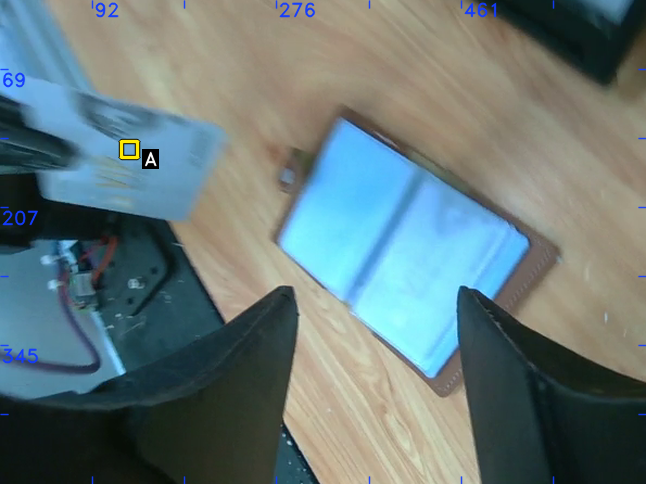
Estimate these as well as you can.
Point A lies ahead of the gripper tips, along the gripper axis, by 4.5 centimeters.
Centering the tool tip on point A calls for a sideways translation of 7.9 centimeters left.
